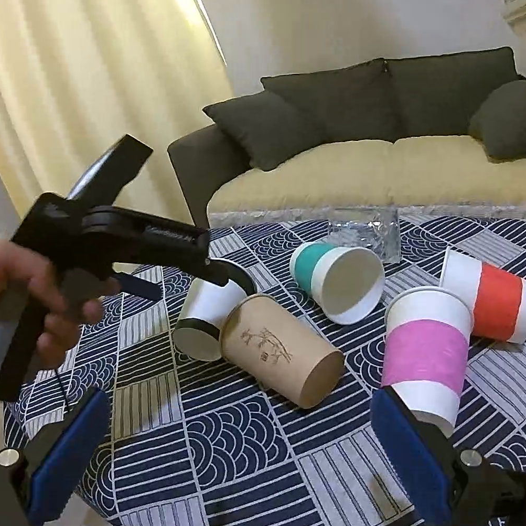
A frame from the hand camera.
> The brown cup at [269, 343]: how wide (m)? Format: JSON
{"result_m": 0.055}
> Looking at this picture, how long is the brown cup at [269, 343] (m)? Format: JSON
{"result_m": 0.103}
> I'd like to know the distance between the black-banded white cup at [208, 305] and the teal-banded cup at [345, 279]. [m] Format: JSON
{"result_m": 0.130}
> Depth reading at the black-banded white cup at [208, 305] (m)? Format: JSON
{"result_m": 0.307}
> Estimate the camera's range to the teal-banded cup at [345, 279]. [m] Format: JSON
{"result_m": 0.282}
